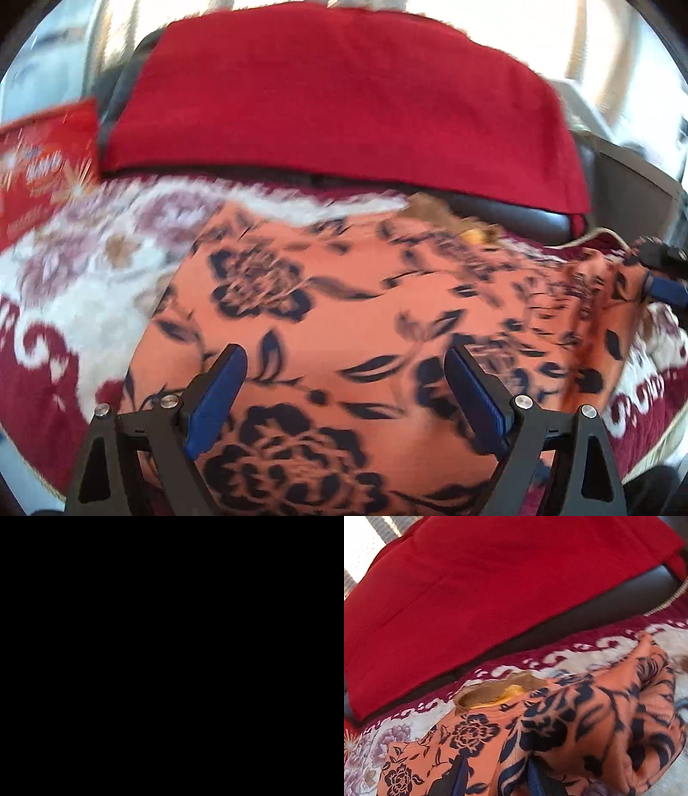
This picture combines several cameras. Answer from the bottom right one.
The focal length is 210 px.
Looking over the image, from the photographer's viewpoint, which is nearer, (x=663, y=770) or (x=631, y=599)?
(x=663, y=770)

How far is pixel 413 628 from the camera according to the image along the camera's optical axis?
57.1 cm

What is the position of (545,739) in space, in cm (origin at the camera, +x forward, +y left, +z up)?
(10.2, -1.5, -4.2)

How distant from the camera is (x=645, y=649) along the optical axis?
5.23 inches

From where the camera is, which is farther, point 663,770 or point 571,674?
point 571,674

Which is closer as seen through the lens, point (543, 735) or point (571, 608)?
point (543, 735)

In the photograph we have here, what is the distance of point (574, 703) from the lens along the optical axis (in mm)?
101

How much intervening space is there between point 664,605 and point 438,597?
575mm

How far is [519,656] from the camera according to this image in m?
0.46

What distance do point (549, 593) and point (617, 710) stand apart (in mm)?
414

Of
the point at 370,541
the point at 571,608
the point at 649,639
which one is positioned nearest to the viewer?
the point at 649,639

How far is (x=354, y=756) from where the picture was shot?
0.47 m

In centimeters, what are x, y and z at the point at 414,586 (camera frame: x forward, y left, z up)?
(55.7, 29.0, 22.0)

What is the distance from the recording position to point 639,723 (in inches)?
4.20

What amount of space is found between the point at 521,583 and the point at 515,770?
1.486 feet

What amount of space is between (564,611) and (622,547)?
0.726 ft

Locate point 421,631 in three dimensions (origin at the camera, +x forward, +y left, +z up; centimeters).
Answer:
(56.5, 26.7, 7.9)

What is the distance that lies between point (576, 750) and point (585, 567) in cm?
44.8

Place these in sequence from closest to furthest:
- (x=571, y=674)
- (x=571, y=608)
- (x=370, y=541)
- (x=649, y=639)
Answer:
(x=649, y=639) → (x=571, y=674) → (x=571, y=608) → (x=370, y=541)

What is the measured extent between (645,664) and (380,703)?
30.42 inches

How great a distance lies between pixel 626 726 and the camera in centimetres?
9.0

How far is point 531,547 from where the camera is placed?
468 millimetres

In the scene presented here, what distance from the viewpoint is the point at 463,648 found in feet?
1.76
